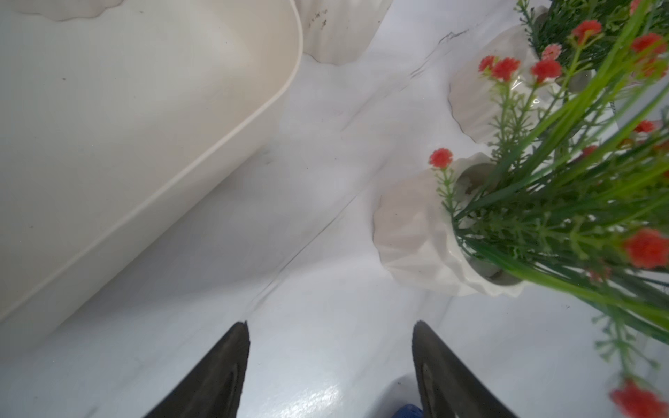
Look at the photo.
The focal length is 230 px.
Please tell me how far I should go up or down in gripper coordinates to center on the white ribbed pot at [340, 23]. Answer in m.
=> The gripper should go 0.122 metres up.
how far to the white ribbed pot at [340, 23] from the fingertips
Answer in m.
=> 0.199 metres in a straight line.
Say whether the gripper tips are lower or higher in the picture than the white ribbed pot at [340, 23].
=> In the picture, the gripper tips appear lower than the white ribbed pot at [340, 23].
